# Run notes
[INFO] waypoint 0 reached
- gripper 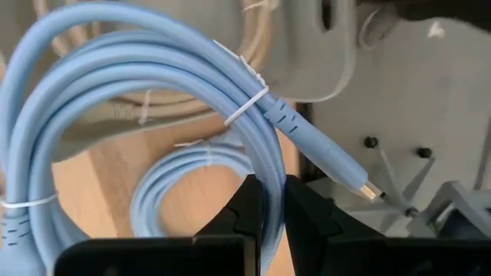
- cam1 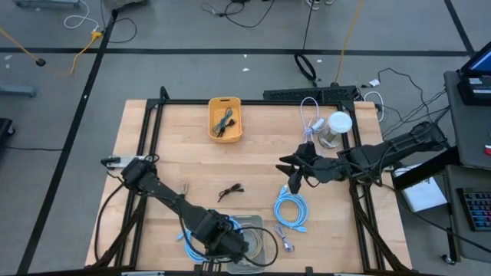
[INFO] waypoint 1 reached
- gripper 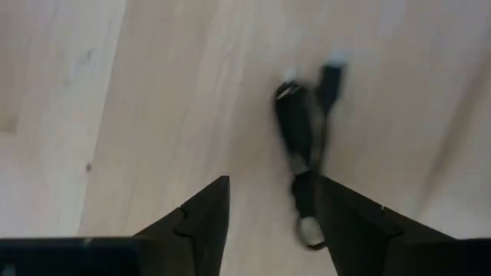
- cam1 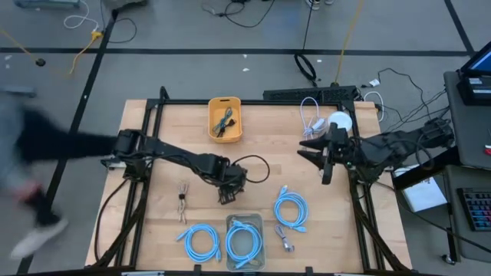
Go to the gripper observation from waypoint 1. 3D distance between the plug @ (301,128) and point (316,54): 1.6 in.
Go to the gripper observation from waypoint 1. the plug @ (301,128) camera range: 5.1 in.
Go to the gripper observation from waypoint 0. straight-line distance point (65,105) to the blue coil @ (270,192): 3.6 in.
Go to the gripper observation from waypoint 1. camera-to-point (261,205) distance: 5.7 in.
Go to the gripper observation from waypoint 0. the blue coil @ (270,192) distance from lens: 3.9 in.
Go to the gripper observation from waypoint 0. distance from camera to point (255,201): 3.1 in.
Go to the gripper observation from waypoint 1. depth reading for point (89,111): 5.5 in.
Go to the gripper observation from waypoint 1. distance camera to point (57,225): 6.0 in.
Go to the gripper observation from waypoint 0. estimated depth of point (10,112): 3.8 in.
